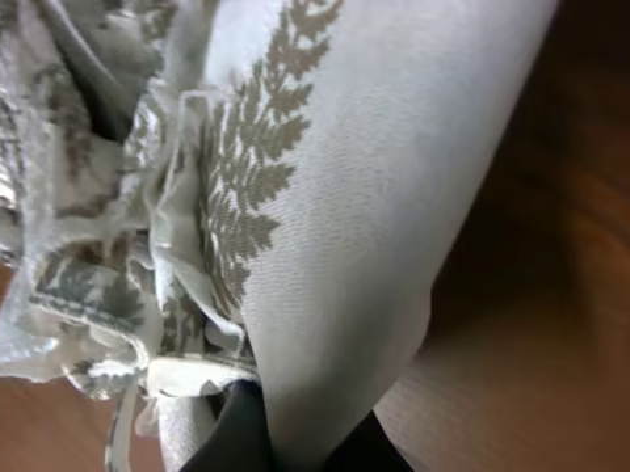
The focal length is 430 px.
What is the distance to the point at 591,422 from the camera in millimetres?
189

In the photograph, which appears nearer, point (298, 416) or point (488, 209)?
point (298, 416)

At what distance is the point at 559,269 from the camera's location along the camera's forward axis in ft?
0.60

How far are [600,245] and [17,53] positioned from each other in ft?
0.90

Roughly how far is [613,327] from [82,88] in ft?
0.86

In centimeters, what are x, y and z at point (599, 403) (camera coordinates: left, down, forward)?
(-12.3, 7.2, 18.7)

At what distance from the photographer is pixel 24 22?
0.20 m

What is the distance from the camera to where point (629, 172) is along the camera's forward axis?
6.73 inches

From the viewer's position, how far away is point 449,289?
19.9 centimetres

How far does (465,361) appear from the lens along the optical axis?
7.95 inches

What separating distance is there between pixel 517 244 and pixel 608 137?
54mm

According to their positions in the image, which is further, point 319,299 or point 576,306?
point 576,306

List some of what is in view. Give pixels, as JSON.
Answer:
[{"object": "fern cloth", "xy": [318, 236]}]

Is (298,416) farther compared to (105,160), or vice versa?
(105,160)

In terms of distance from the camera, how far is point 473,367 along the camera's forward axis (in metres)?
0.20

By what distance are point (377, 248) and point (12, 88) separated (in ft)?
0.68

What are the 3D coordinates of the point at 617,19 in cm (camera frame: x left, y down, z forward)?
(-11.6, -8.3, 16.5)

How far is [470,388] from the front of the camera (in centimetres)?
20.3
